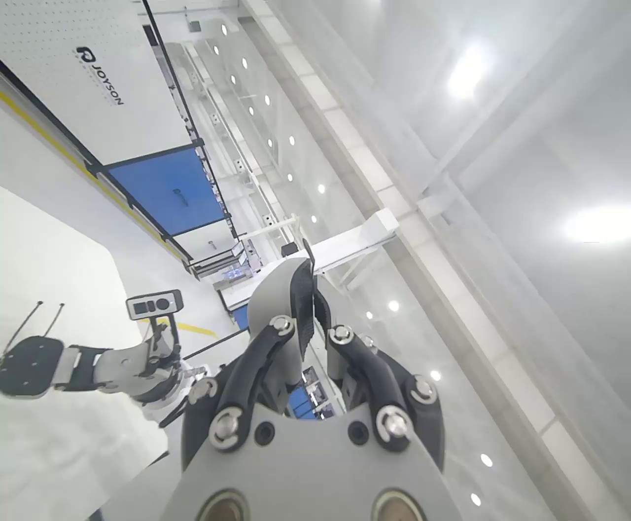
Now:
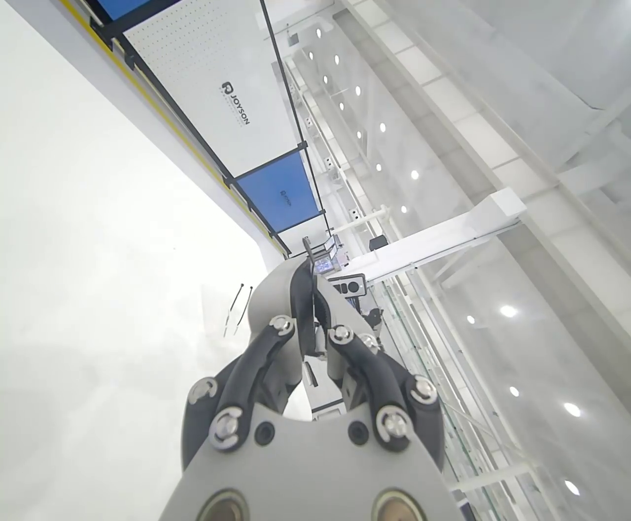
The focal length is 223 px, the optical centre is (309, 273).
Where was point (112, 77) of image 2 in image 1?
out of view
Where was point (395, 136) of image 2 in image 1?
[303, 151]
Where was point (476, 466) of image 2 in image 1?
hidden
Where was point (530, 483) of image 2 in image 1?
hidden
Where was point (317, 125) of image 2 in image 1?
[225, 123]
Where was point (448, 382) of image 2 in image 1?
hidden
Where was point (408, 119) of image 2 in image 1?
[312, 137]
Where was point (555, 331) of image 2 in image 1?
[422, 320]
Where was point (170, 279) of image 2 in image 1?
out of view
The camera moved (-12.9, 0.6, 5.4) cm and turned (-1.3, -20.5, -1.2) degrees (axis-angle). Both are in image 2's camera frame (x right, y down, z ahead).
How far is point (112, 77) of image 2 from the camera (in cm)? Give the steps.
Same point in image 1: out of view, so can't triangulate
Estimated depth ~ 135.4 cm
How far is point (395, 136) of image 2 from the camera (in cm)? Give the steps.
Same point in image 1: (303, 151)
Lens distortion: small
Corrected for the turn = (303, 151) rotated by (1.3, 20.5, 1.2) degrees = (389, 138)
Shift in x = 389 - 395 = -6 px, too small to triangulate
Estimated depth ~ 415.3 cm
